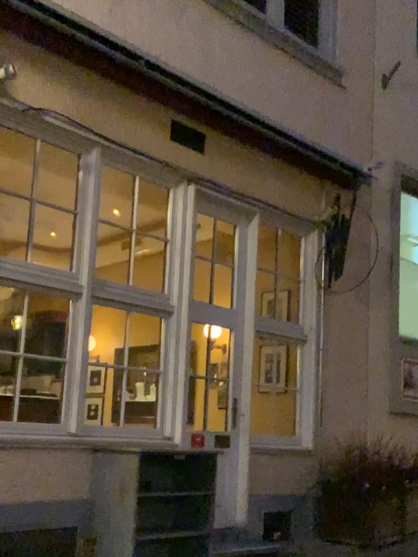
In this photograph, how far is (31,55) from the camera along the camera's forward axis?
4.89m

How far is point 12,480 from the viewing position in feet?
15.0

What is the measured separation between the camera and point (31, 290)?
4824 millimetres

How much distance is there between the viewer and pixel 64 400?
4.88 meters

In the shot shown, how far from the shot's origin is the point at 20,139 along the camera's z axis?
4993mm

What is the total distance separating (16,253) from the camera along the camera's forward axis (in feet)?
16.2

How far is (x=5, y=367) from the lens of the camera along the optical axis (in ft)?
15.4

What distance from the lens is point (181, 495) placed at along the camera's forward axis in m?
4.84
